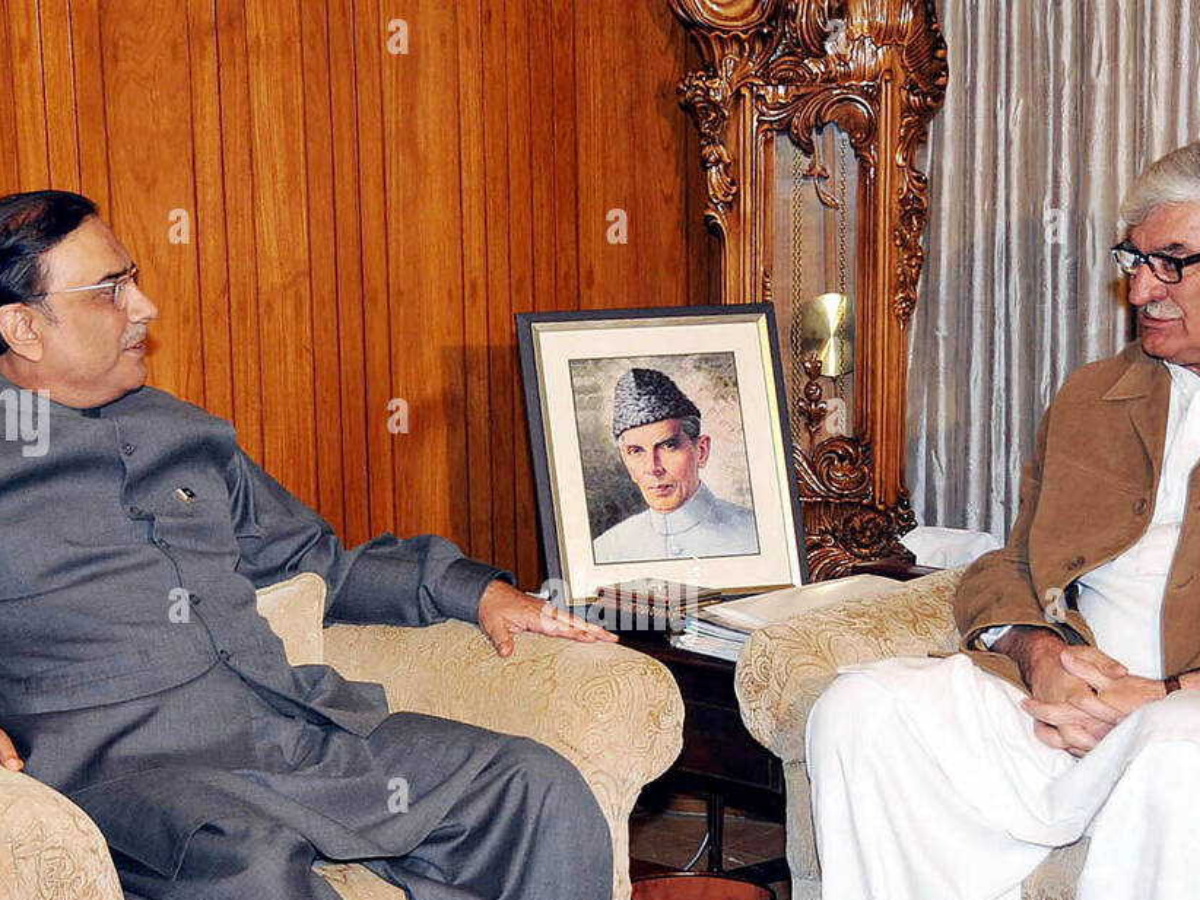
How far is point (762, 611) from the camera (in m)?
3.18
